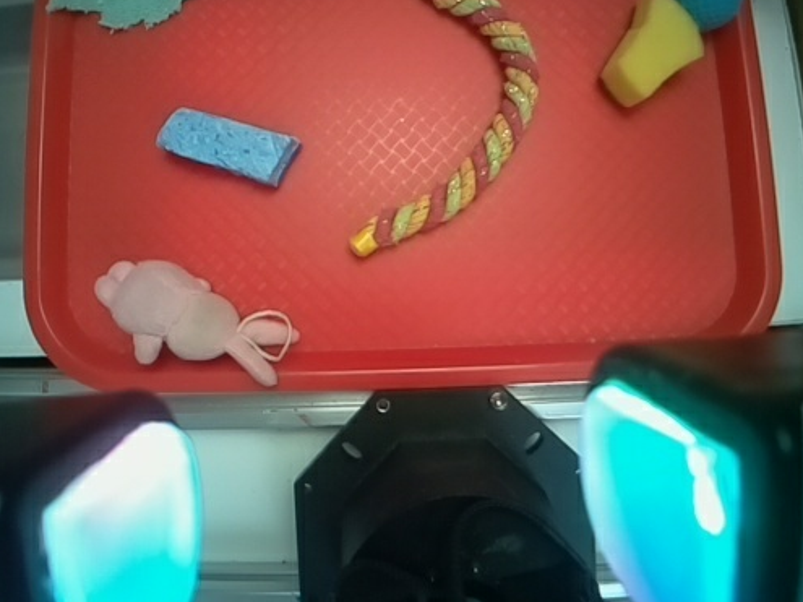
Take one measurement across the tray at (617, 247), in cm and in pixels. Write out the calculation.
True size ~ 40.3 cm
Edge pixels: (28, 136), (762, 104)
Apparent size = sqrt((762 - 28)**2 + (136 - 104)**2) = 735 px
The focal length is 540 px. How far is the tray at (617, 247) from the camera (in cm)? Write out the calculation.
Depth = focal length * true size / apparent size = 540 * 40.3 / 735 = 29.6 cm
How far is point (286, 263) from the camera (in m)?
0.285
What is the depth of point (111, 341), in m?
0.281
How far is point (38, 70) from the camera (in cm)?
28.2
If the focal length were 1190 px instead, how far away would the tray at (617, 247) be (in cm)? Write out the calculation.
Depth = focal length * true size / apparent size = 1190 * 40.3 / 735 = 65.2 cm
